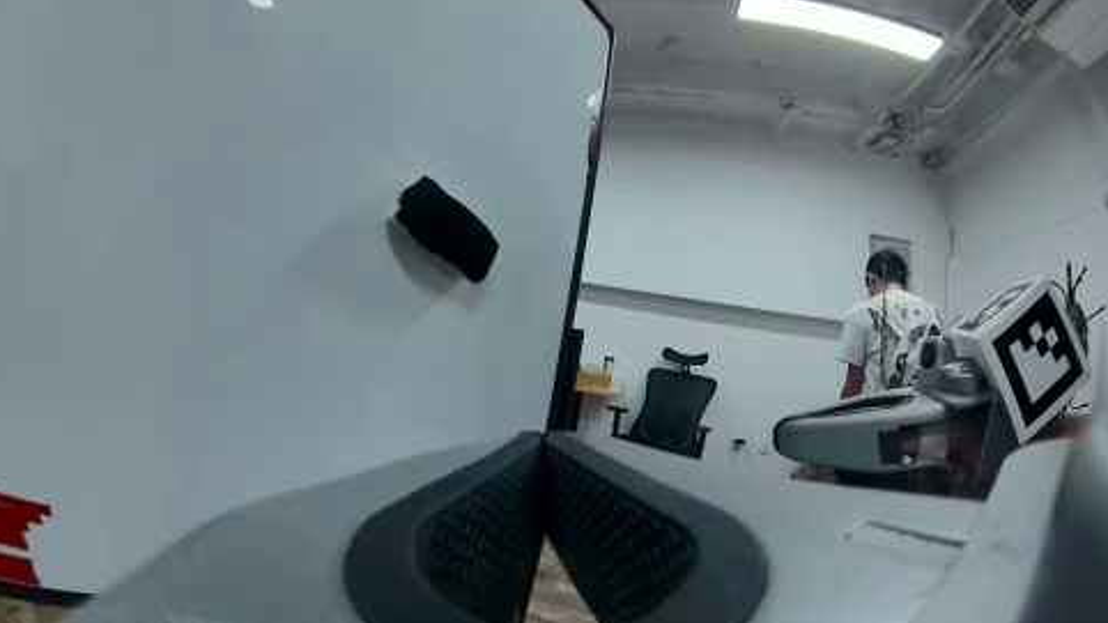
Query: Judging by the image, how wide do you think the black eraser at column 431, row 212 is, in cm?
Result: I'd put it at 5.7 centimetres.
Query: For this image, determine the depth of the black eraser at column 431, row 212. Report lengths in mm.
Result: About 313 millimetres from the camera.
